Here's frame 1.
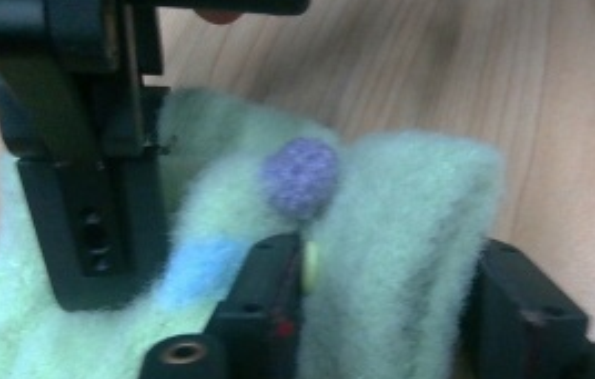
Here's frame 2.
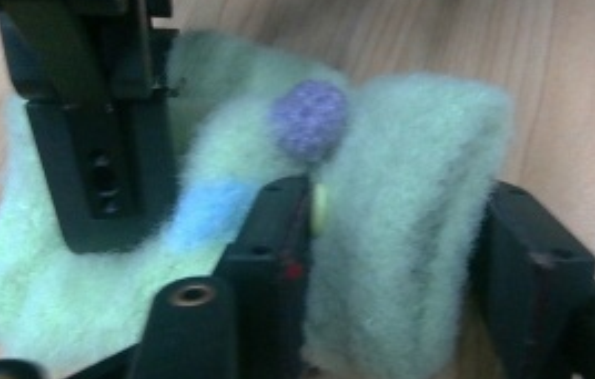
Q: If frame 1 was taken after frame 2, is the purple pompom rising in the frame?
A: no
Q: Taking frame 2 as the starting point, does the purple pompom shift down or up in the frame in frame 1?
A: down
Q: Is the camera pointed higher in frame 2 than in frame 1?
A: no
